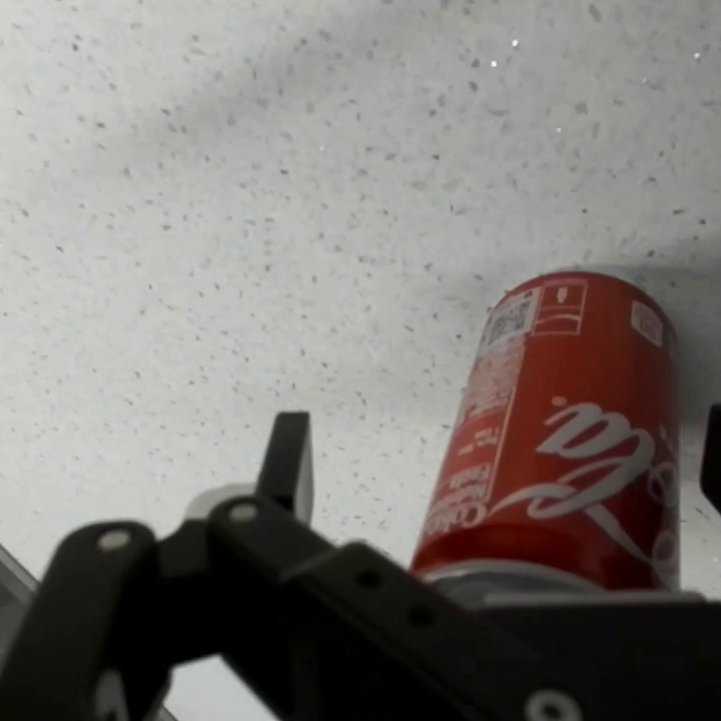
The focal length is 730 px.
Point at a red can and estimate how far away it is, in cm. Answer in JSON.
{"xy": [552, 517], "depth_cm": 14.7}
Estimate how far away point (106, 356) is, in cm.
29.8
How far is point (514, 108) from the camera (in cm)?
18.6
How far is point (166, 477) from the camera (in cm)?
33.9
